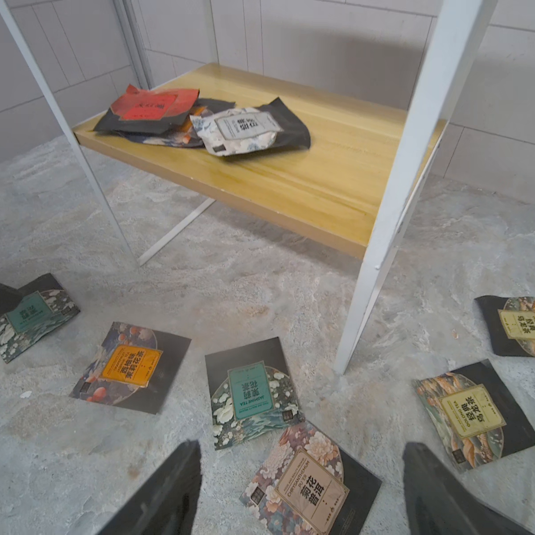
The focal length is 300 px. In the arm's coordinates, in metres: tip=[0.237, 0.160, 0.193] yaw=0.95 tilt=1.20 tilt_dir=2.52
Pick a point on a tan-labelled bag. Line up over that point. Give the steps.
Tan-labelled bag: pixel (312, 482)
Where the gripper would land: (300, 526)
Error right in the picture ≈ 0.010 m
Error up in the picture ≈ 0.028 m
Picture right, in the arm's axes = (cos(yaw), sin(yaw)) = (cos(0.95), sin(0.95)) = (0.582, 0.813)
Picture up, in the arm's axes = (-sin(yaw), cos(yaw)) = (-0.813, 0.582)
Move = error right × picture right + error up × picture up = 0.010 × (0.582, 0.813) + 0.028 × (-0.813, 0.582) = (-0.017, 0.024) m
Target = tip + move = (0.237, 0.160) + (-0.017, 0.024) = (0.220, 0.184) m
Distance to move = √((-0.017)² + 0.024²) = 0.029 m
Already lined up (within 0.02 m)? 0.029 ≥ 0.02, so no
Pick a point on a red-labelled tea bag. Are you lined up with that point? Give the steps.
Red-labelled tea bag: pixel (154, 108)
Where the gripper would land: (300, 526)
Error right in the picture ≈ -0.139 m
Error up in the picture ≈ 0.274 m
Picture right, in the arm's axes = (cos(yaw), sin(yaw)) = (cos(0.95), sin(0.95)) = (0.582, 0.813)
Picture up, in the arm's axes = (-sin(yaw), cos(yaw)) = (-0.813, 0.582)
Move = error right × picture right + error up × picture up = -0.139 × (0.582, 0.813) + 0.274 × (-0.813, 0.582) = (-0.304, 0.046) m
Target = tip + move = (0.237, 0.160) + (-0.304, 0.046) = (-0.067, 0.206) m
Distance to move = √((-0.304)² + 0.046²) = 0.307 m
Lined up (within 0.02 m)? 0.307 ≥ 0.02, so no
